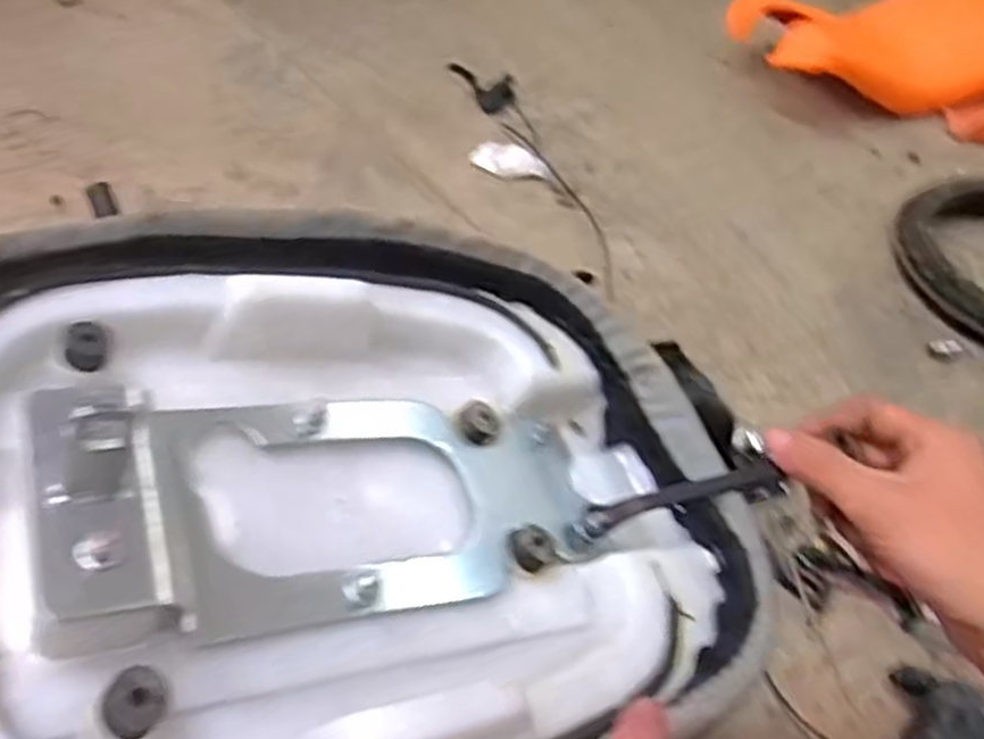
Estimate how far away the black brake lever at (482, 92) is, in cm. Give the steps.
Edge pixels: (446, 67), (516, 82)
Actual size: about 12.1 cm
Size in pixels = sqrt((516 - 446)^2 + (82 - 67)^2) = 72 px
Focal length: about 890 px
Distance = focal length * actual size / size in pixels = 890 * 12.1 / 72 = 149.6 cm
